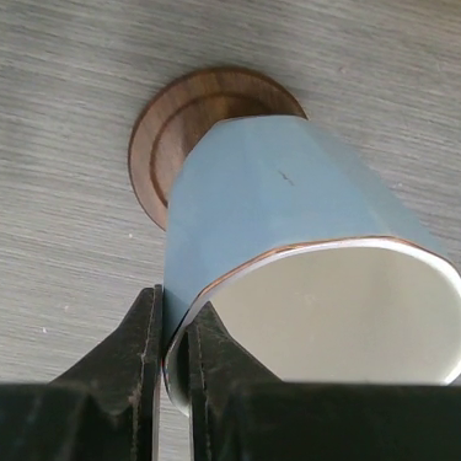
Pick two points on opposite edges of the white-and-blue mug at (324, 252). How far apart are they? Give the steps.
True size: about 7.3 cm
Opposite edges: (165, 270), (436, 240)
Size in the image = sqrt((436 - 165)^2 + (270 - 240)^2) = 273 px
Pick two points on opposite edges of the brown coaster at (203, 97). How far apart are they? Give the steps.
True size: about 8.0 cm
Opposite edges: (132, 184), (267, 77)
Size in the image = sqrt((267 - 132)^2 + (184 - 77)^2) = 172 px
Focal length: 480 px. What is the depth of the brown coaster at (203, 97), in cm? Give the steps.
Depth = focal length * true size / size in the image = 480 * 8.0 / 172 = 22.3 cm
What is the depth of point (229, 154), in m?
0.172
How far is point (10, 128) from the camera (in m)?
0.231
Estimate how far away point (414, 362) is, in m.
0.152
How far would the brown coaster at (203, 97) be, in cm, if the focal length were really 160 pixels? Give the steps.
Depth = focal length * true size / size in the image = 160 * 8.0 / 172 = 7.4 cm
